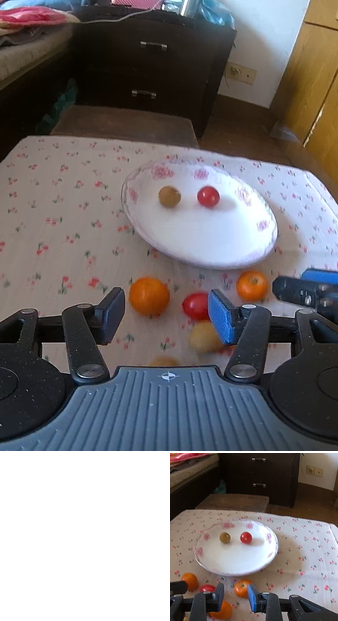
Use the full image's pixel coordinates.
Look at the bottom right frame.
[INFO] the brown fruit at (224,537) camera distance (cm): 32
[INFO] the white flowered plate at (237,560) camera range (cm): 28
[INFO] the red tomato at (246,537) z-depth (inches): 12
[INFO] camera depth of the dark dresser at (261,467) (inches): 34
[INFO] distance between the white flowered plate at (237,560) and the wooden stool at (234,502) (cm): 31
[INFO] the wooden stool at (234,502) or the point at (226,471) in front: wooden stool at (234,502)
